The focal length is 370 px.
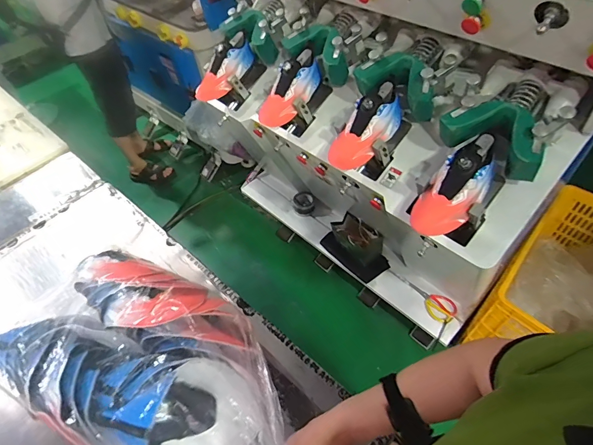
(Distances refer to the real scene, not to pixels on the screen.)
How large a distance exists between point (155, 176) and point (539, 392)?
7.521ft

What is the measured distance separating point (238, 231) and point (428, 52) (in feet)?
4.453

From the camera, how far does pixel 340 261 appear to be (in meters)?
1.622

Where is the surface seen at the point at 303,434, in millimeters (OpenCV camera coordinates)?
(10, 297, 519)

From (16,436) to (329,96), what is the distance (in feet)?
3.753

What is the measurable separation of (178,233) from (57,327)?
53.67 inches

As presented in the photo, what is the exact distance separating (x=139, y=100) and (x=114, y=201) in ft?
5.411

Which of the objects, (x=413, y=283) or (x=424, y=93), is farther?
(x=413, y=283)

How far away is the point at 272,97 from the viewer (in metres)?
1.105

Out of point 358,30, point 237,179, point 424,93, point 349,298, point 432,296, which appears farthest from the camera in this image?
point 237,179

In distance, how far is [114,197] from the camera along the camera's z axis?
42.79 inches

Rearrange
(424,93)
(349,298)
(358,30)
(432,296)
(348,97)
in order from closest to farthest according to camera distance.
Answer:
(424,93) → (358,30) → (348,97) → (432,296) → (349,298)

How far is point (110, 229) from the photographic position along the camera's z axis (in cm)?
101.3

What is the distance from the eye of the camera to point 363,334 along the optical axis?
5.197 feet

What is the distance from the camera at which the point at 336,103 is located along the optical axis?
3.970 feet

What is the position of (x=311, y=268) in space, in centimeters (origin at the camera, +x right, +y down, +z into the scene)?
(7.3, 22.9, 183.5)

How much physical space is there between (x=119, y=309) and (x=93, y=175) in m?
0.638

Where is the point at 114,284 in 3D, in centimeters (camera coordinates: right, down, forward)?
(-35.9, 12.2, 73.1)

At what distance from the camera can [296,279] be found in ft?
5.905

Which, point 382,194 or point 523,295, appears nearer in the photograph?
point 382,194

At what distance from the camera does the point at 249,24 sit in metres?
1.267

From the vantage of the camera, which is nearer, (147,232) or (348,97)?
(147,232)

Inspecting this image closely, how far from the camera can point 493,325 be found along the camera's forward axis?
1254mm
